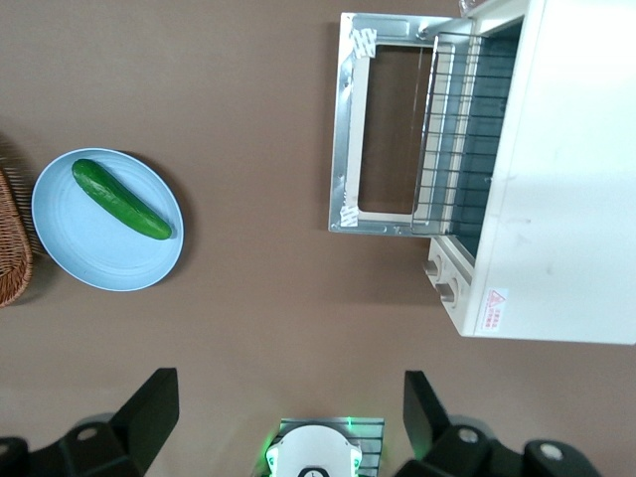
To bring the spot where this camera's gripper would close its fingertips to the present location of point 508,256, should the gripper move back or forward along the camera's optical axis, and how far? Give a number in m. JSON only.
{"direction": "forward", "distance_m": 0.241}

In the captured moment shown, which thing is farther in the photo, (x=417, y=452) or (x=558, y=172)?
(x=558, y=172)

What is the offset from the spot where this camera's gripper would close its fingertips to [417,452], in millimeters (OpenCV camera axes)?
(38, 10, -42)

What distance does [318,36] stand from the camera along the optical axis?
51.4 centimetres

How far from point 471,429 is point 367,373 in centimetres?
63.8

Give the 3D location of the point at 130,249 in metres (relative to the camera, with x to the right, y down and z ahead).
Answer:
(-0.306, 0.017, 0.608)

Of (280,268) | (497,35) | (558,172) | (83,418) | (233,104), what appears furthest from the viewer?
(83,418)

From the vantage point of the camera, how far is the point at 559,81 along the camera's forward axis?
337 millimetres

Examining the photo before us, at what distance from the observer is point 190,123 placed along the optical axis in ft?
1.800

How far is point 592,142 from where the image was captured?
0.355 m

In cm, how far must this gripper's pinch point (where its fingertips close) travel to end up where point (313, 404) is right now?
62.8

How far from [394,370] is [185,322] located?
0.382 metres

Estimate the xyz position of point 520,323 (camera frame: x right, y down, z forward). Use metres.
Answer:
(0.221, 0.094, 0.425)

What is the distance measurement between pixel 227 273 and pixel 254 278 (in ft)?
0.151

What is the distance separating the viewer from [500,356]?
0.688m

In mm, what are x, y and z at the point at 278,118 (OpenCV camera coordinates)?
(-63, -173, 549)

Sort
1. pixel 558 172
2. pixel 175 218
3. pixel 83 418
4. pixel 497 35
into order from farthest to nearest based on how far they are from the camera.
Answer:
pixel 83 418 → pixel 175 218 → pixel 497 35 → pixel 558 172

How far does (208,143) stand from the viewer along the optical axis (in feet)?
1.832

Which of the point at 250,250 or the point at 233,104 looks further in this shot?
the point at 250,250

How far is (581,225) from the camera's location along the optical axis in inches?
15.09

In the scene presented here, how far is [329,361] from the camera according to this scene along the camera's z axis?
2.267ft

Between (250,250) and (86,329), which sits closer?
(250,250)

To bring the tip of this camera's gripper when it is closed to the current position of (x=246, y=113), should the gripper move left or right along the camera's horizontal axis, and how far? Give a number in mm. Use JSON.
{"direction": "left", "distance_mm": 98}

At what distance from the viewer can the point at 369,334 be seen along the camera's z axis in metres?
0.672

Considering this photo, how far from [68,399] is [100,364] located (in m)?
0.116

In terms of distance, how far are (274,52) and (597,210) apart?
0.432 metres

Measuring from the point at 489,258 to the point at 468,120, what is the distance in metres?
0.207
